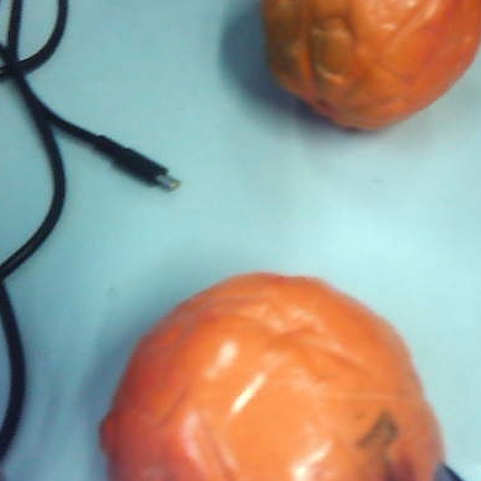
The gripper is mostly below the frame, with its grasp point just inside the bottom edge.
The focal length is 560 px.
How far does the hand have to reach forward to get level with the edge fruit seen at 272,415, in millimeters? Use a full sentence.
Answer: Looking down the gripper's axis, the fingertips are behind the edge fruit seen at 272,415 by 11mm.
